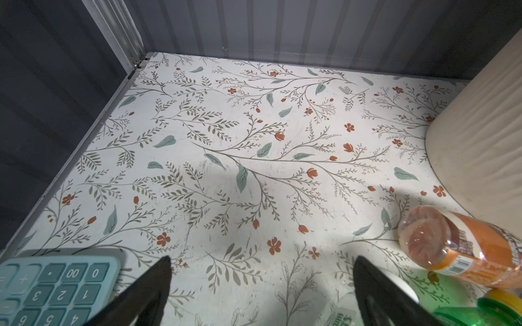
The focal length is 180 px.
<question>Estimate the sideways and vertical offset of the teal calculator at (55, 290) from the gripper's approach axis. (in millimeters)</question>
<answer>It's 191mm to the left and 88mm down in the gripper's frame.</answer>
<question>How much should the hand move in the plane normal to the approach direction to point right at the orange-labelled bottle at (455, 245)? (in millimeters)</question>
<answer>It's 166mm to the right and 39mm down.</answer>
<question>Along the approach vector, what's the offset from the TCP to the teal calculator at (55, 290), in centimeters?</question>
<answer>Roughly 4.4cm.</answer>
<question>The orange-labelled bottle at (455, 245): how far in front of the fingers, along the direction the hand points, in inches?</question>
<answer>The orange-labelled bottle at (455, 245): 1.8in.</answer>
